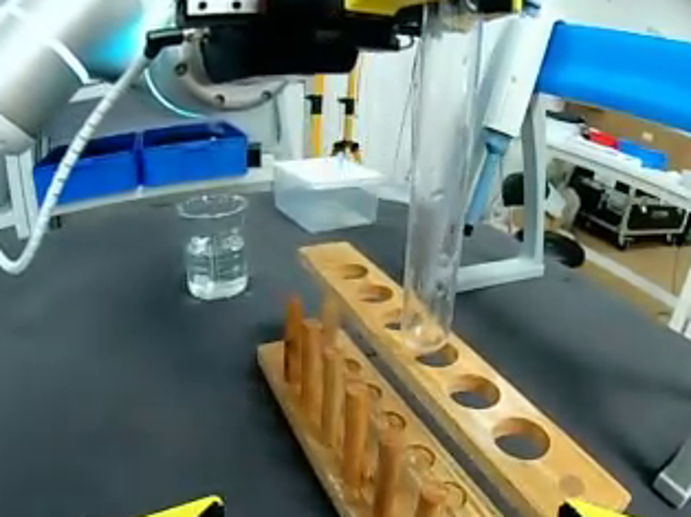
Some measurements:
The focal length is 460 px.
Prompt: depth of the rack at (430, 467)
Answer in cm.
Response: Around 22.2cm.

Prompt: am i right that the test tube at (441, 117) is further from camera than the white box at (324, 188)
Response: no

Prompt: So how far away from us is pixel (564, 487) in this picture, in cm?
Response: 12.8cm from the camera.

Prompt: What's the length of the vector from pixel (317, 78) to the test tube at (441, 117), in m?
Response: Around 1.708m, point to point.

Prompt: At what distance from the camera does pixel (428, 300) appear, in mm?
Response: Estimated at 183mm.

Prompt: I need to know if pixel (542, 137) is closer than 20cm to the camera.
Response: no

